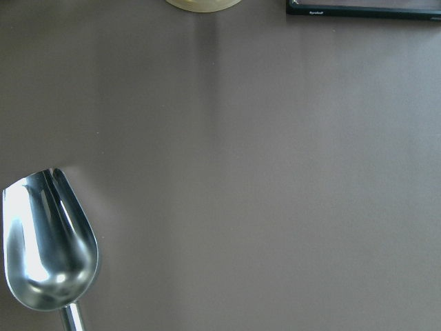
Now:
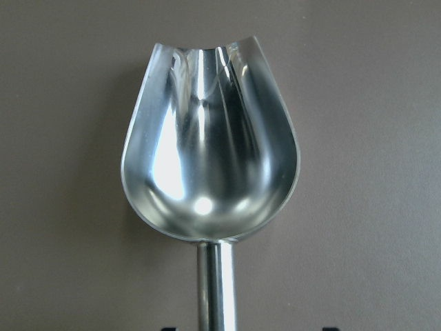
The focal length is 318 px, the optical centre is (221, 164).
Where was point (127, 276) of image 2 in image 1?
[38, 320]
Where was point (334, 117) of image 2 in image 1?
[129, 198]
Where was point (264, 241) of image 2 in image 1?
[106, 280]
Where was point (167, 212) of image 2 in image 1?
[41, 291]
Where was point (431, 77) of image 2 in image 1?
[180, 157]
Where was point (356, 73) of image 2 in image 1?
[136, 165]
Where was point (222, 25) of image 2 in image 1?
[45, 152]
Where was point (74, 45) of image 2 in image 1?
out of view
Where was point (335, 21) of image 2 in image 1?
[117, 132]
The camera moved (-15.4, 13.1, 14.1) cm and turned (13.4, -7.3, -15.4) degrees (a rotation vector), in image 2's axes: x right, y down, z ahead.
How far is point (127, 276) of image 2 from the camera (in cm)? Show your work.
Same point in image 1: (38, 320)
Lens distortion: small
Without the rotation = (38, 320) rotated by (-13.4, 7.3, 15.4) degrees = (23, 352)
Parallax in x = 23 - 127 = -104 px
Pixels from centre = 23 - 221 = -198 px
Depth = (focal length × move right - pixels from centre × move ahead) / parallax = (318 × (-15.4) - (-198) × 14.1) / (-104) = (-4897.2 - (-2791.8)) / (-104) = -2105.4 / (-104) = 20.2 cm
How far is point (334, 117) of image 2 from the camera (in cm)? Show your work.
Same point in image 1: (129, 198)
Lens distortion: small
Without the rotation = (129, 198) rotated by (-13.4, 7.3, 15.4) degrees = (152, 252)
Parallax in x = 152 - 334 = -182 px
Pixels from centre = 152 - 221 = -69 px
Depth = (focal length × move right - pixels from centre × move ahead) / parallax = (318 × (-15.4) - (-69) × 14.1) / (-182) = (-4897.2 - (-972.9)) / (-182) = -3924.3 / (-182) = 21.6 cm
